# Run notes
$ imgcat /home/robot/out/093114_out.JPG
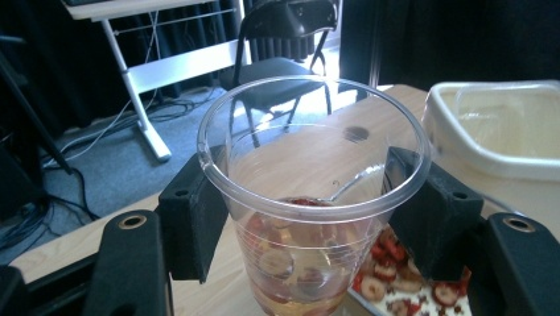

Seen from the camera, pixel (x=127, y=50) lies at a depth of 66.9 inches.
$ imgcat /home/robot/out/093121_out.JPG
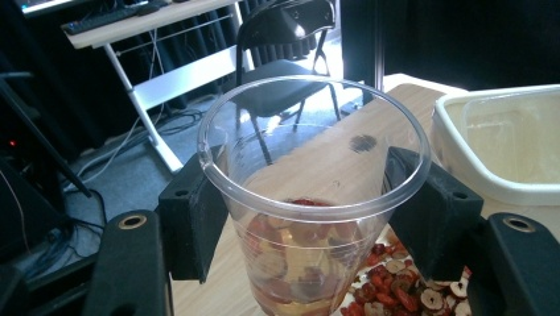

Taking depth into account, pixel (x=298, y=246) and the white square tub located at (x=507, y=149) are 14.9 inches apart.
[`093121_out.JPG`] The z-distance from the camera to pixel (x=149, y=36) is 67.4 inches.
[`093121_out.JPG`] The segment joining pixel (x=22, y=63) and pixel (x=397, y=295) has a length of 77.9 inches.
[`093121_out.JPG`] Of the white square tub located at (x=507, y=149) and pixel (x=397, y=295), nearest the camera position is pixel (x=397, y=295).
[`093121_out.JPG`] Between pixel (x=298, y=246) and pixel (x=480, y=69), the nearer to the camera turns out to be pixel (x=298, y=246).
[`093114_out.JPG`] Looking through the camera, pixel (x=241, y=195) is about 2.7 inches away.
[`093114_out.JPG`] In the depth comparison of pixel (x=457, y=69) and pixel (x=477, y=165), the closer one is pixel (x=477, y=165).
